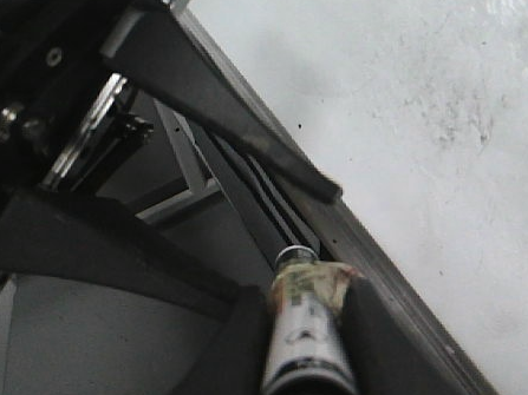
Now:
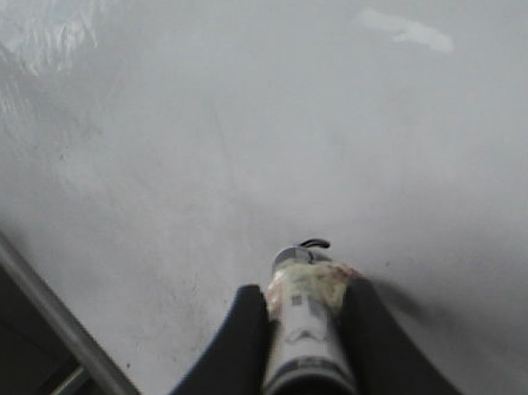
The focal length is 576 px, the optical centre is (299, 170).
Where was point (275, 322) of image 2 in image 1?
on the gripper
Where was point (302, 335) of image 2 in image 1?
moved
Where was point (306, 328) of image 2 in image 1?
moved
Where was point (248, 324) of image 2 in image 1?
on the gripper
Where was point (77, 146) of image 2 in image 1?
out of view
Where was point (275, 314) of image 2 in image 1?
on the gripper
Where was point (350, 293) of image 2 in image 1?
on the gripper
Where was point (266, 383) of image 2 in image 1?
on the gripper
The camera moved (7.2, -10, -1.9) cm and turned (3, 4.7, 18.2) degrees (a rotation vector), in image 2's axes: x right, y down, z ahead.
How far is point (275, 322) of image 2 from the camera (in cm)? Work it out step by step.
In image 1: it moves with the camera, so can't triangulate
Depth: about 9.6 cm
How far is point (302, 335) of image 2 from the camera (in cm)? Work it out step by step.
In image 1: it moved, so can't triangulate
Depth: about 9.0 cm
